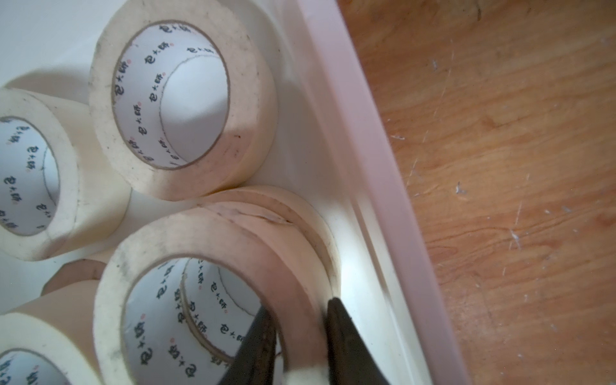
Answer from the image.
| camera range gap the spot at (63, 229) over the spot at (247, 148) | 3.1 centimetres. |
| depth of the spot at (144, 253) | 8.8 centimetres. |
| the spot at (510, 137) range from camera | 13.1 centimetres. |
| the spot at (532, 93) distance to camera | 12.7 centimetres. |
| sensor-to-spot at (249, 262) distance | 7.9 centimetres. |
